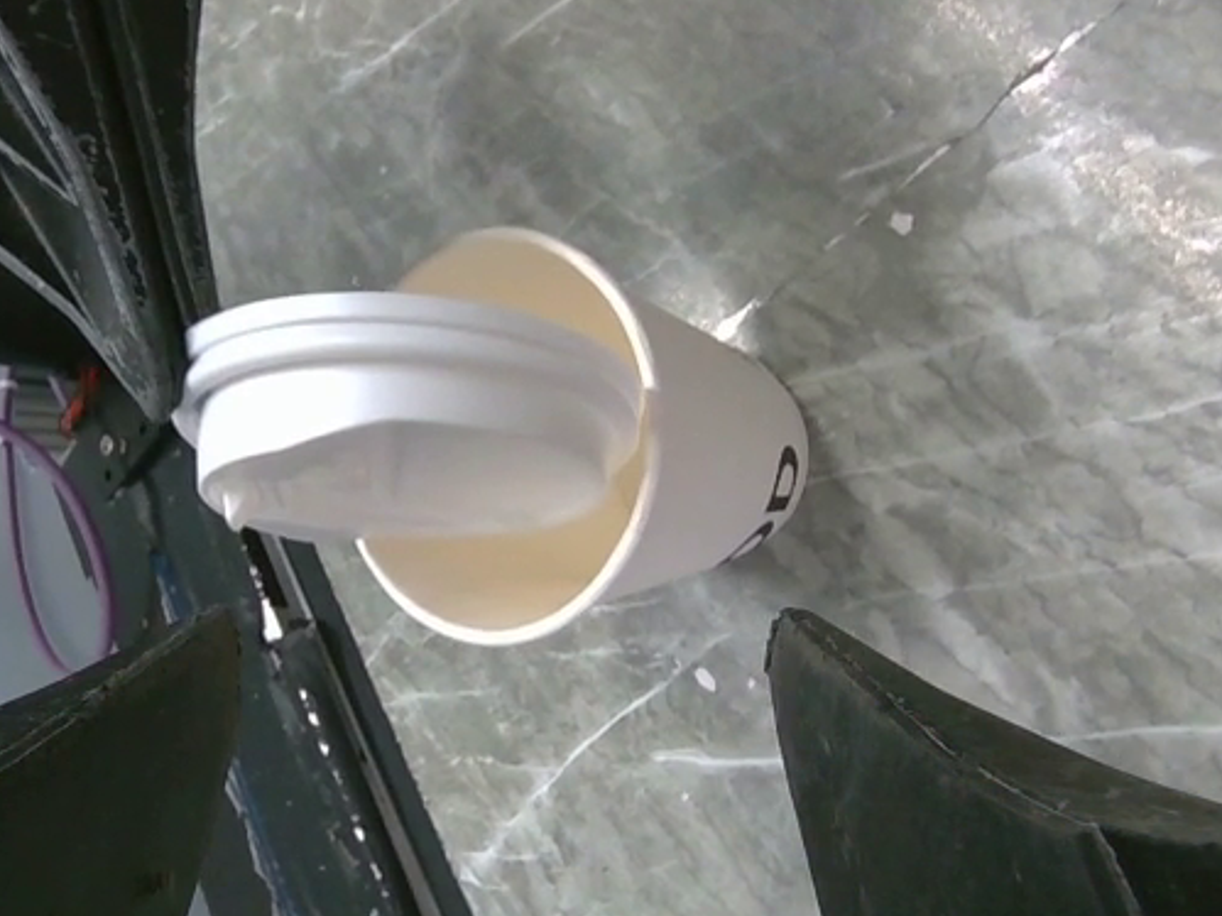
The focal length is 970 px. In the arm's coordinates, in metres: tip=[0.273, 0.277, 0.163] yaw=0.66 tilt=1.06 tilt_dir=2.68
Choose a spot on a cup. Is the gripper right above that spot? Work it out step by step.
Cup: at (708, 483)
Where the gripper would land: (856, 587)
Error right in the image ~ -0.004 m
Error up in the image ~ 0.026 m
Image right, in the arm's axes = (cos(yaw), sin(yaw)) = (cos(0.66), sin(0.66)) = (0.790, 0.613)
Image up, in the arm's axes = (-sin(yaw), cos(yaw)) = (-0.613, 0.790)
Move = error right * image right + error up * image up = -0.004 * (0.790, 0.613) + 0.026 * (-0.613, 0.790) = (-0.019, 0.018) m
Target = tip + move = (0.273, 0.277) + (-0.019, 0.018) = (0.254, 0.295) m
Distance to move = sqrt((-0.019)**2 + 0.018**2) = 0.026 m
Lined up (within 0.02 m)? 0.026 >= 0.02, so no
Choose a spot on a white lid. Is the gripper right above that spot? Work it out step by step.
White lid: at (344, 415)
Where the gripper would land: (856, 587)
Error right in the image ~ -0.020 m
Error up in the image ~ 0.033 m
Image right, in the arm's axes = (cos(yaw), sin(yaw)) = (cos(0.66), sin(0.66)) = (0.790, 0.613)
Image up, in the arm's axes = (-sin(yaw), cos(yaw)) = (-0.613, 0.790)
Move = error right * image right + error up * image up = -0.020 * (0.790, 0.613) + 0.033 * (-0.613, 0.790) = (-0.036, 0.014) m
Target = tip + move = (0.273, 0.277) + (-0.036, 0.014) = (0.237, 0.291) m
Distance to move = sqrt((-0.036)**2 + 0.014**2) = 0.039 m
Lined up (within 0.02 m)? 0.039 >= 0.02, so no
